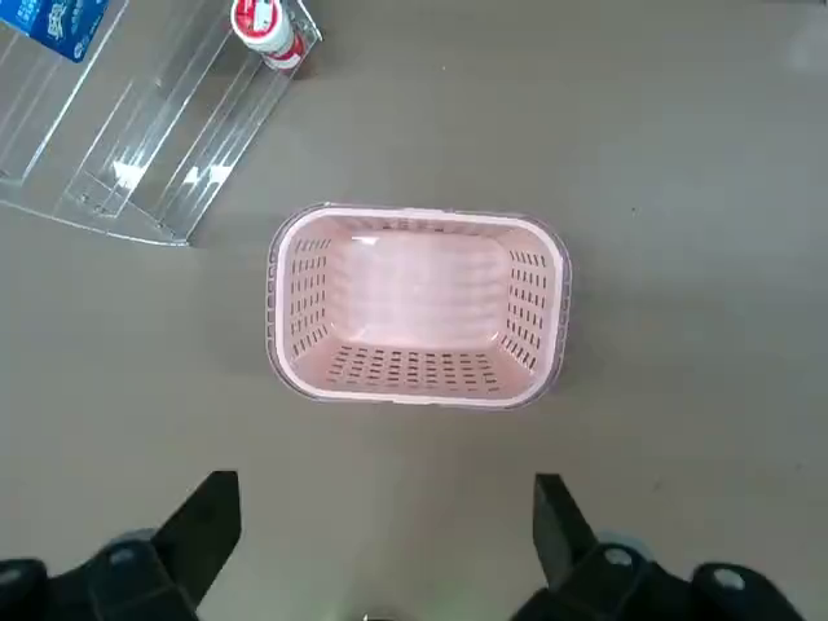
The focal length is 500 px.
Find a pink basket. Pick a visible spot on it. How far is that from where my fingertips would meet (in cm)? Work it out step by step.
Where the fingertips would meet: pixel (389, 480), depth: about 15.6 cm
Pink basket: pixel (421, 307), depth: about 67.1 cm
Forward = object depth - fingertip depth = 67.1 - 15.6 = 51.5 cm
Right of the fingertips: about 1.5 cm
Down from the fingertips: about -6.5 cm
Total distance = sqrt(forward^2 + right^2 + down^2) = sqrt(51.5^2 + 1.5^2 + (-6.5)^2) = 51.9 cm
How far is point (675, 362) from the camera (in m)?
0.692
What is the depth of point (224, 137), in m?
0.635
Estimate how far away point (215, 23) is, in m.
0.607
